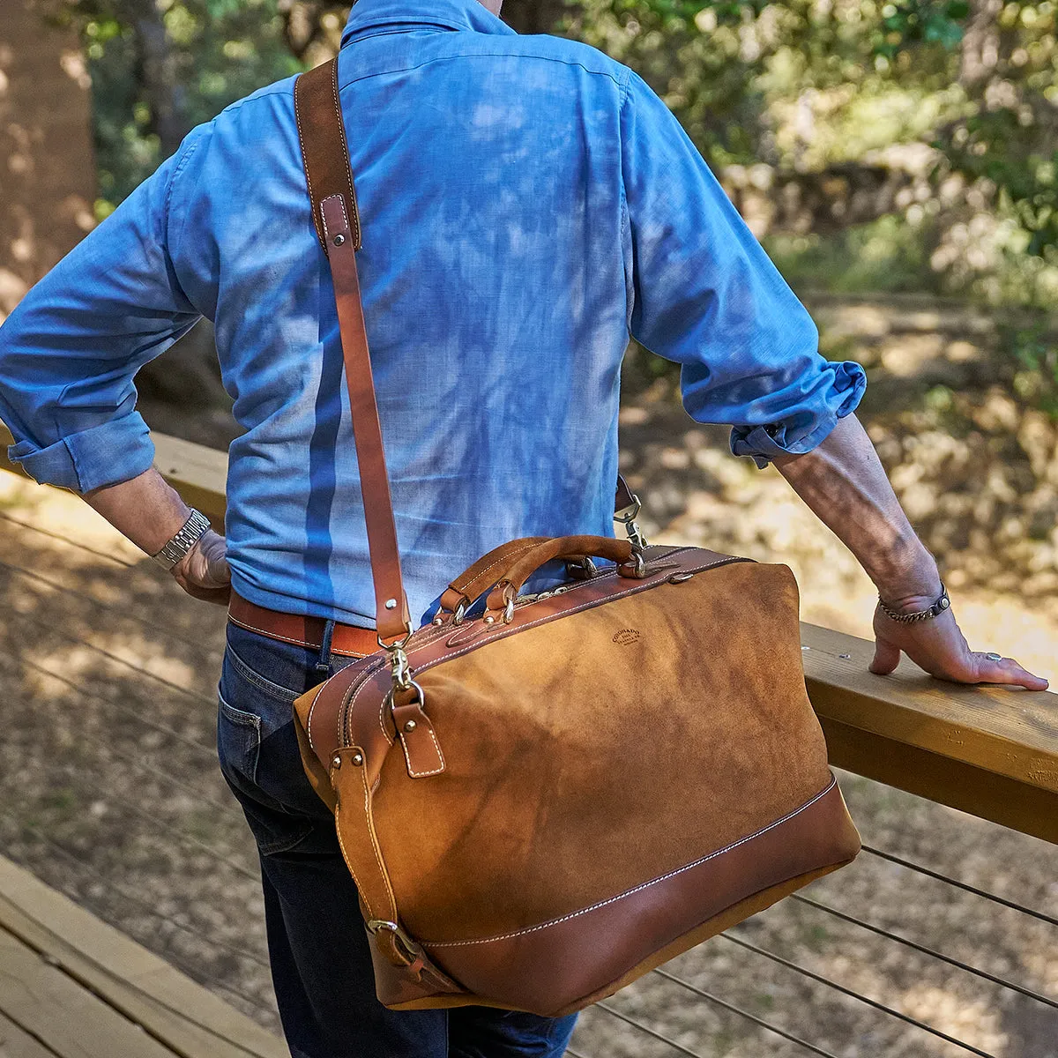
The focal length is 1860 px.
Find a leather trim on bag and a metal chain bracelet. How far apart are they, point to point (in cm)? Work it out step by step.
Leather trim on bag: at (651, 916), depth ≈ 168.8 cm
Metal chain bracelet: at (917, 613), depth ≈ 180.3 cm
Gap across the image ≈ 37.9 cm
Depth gap = 180.3 − 168.8 = 11.5 cm
Total distance = √(gap across the image² + depth gap²) = √(37.9² + 11.5²) = 39.6 cm
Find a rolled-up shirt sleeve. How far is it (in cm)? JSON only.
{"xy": [719, 300], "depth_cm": 166.9}
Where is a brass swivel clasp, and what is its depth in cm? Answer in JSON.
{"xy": [398, 660], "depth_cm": 159.6}
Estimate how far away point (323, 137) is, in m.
1.685
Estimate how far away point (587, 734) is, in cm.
163.3
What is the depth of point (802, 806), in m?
1.783
